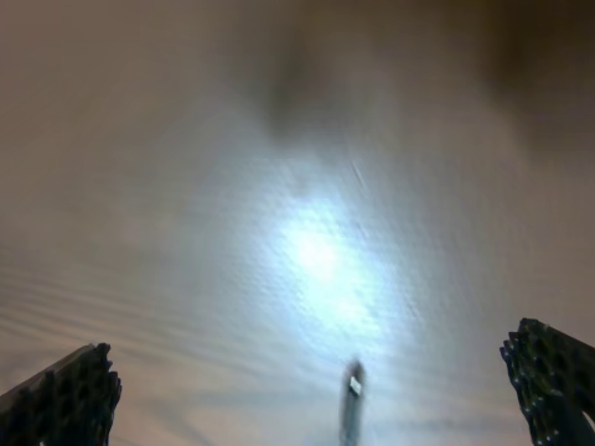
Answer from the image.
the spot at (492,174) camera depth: 0.14 metres
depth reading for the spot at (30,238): 0.20 metres
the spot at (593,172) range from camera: 0.14 metres
